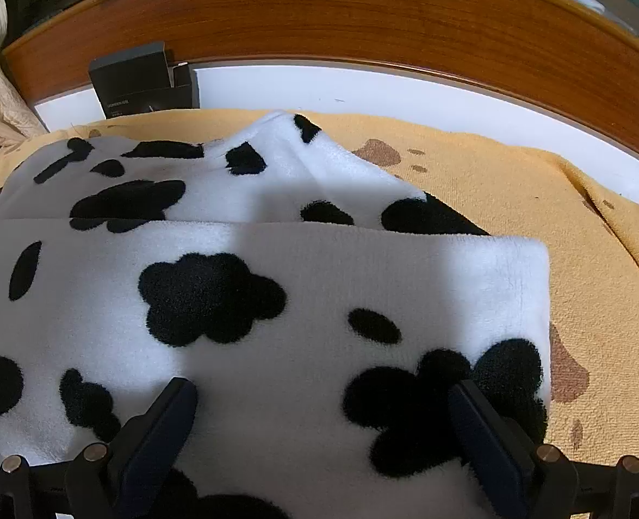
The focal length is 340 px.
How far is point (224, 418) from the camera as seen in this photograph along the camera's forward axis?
3.82 inches

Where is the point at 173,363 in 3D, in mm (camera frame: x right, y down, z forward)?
(-53, 37, 108)

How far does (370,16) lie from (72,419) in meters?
0.324

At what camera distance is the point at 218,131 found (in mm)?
265

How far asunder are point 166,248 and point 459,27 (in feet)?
0.891

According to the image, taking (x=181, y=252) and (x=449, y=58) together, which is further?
(x=449, y=58)

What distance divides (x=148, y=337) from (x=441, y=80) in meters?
0.294

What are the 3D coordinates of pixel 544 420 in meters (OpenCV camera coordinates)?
(0.081, 0.055, 0.089)

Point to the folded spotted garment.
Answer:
(263, 299)

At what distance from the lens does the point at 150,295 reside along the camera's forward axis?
12.3 centimetres

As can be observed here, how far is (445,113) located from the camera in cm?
27.8

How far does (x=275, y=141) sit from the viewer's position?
19.4cm

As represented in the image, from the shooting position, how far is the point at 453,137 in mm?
267

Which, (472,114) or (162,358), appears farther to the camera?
(472,114)

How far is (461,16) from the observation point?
0.664 ft

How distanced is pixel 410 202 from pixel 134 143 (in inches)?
9.06

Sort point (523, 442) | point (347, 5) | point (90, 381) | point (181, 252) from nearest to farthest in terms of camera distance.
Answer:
point (523, 442), point (90, 381), point (181, 252), point (347, 5)

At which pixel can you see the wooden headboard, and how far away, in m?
[372,17], 0.224 m

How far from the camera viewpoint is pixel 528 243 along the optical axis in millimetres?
124
